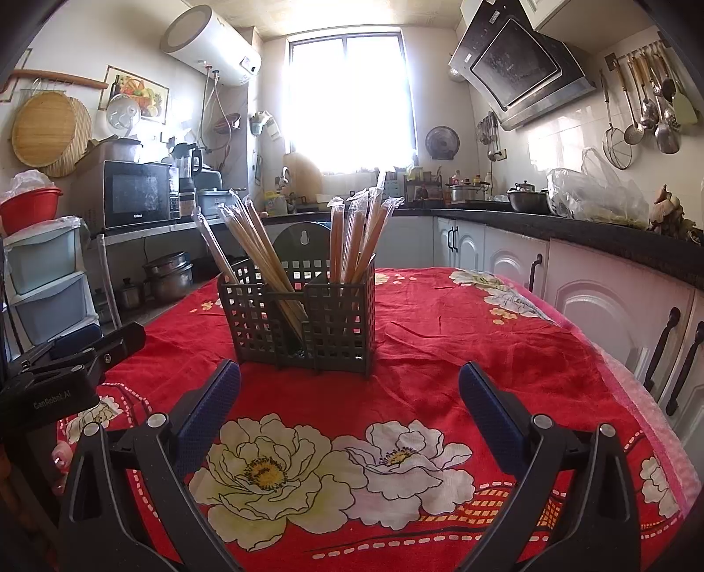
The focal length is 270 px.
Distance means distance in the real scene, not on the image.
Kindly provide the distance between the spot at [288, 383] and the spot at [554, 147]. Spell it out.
One hundred fifty-one centimetres

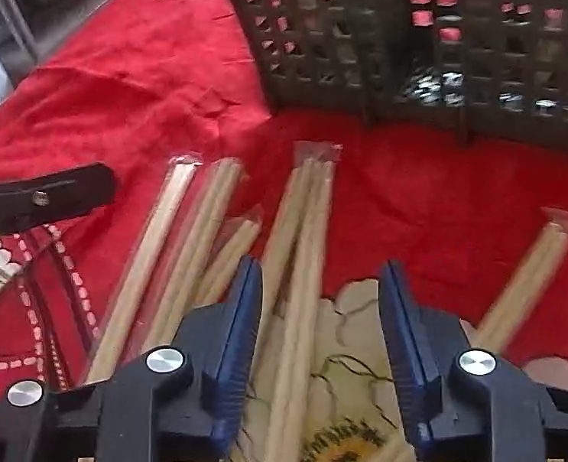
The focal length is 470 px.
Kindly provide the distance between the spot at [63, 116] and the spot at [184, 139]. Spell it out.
Thirteen centimetres

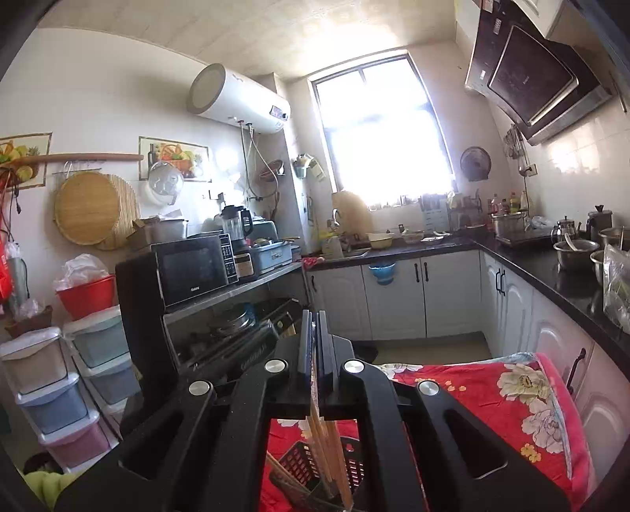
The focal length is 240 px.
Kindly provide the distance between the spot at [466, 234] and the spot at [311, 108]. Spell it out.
One hundred eighty-nine centimetres

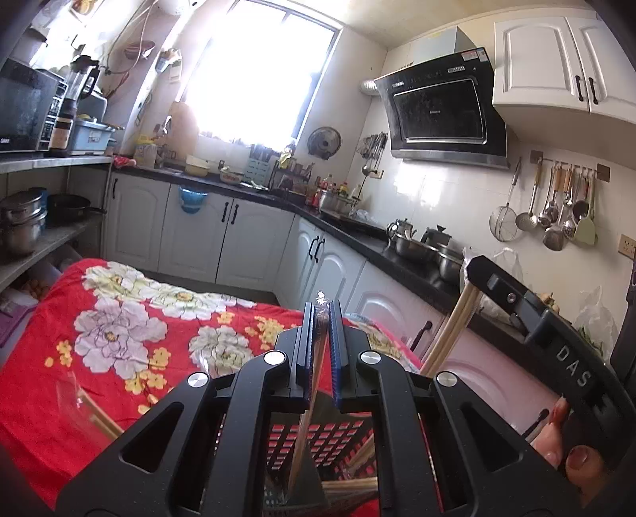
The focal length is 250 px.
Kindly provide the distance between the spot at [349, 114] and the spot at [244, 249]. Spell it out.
One hundred fifty-six centimetres

